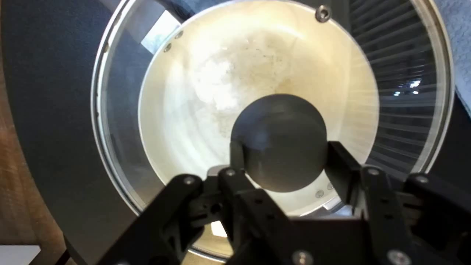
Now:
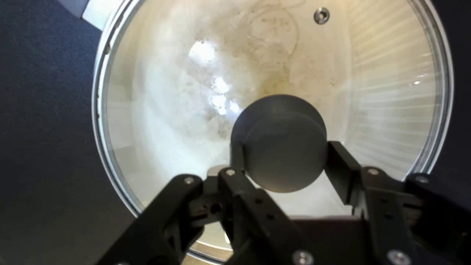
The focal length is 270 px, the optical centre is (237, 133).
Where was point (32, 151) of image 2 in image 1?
[87, 137]
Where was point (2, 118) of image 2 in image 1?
[69, 111]
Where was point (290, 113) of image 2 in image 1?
moved
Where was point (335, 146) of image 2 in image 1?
on the gripper
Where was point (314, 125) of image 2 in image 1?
moved
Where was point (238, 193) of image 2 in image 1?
on the gripper
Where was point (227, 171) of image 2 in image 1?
on the gripper
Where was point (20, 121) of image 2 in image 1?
[81, 114]
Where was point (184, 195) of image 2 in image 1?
on the gripper
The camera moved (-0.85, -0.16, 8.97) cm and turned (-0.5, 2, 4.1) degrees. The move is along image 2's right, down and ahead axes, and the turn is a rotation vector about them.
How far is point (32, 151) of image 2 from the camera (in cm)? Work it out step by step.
In image 1: (87, 137)
Lens distortion: small
Corrected for the turn = (87, 137) rotated by (0.5, -2, -4.1) degrees = (75, 146)
Disparity in x = 75 - 32 = 43 px
Pixels from centre = 75 - 237 = -162 px
Depth = (focal length · move right - pixels from centre · move ahead) / disparity = (270 · (-0.85) - (-162) · 8.97) / 43 = (-229.5 - (-1453.14)) / 43 = 1223.64 / 43 = 28.5 cm
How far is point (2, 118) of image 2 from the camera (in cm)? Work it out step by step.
In image 1: (69, 111)
Lens distortion: small
Corrected for the turn = (69, 111) rotated by (0.5, -2, -4.1) degrees = (54, 121)
Disparity in x = 54 - 2 = 52 px
Pixels from centre = 54 - 237 = -183 px
Depth = (focal length · move right - pixels from centre · move ahead) / disparity = (270 · (-0.85) - (-183) · 8.97) / 52 = (-229.5 - (-1641.51)) / 52 = 1412.01 / 52 = 27.2 cm
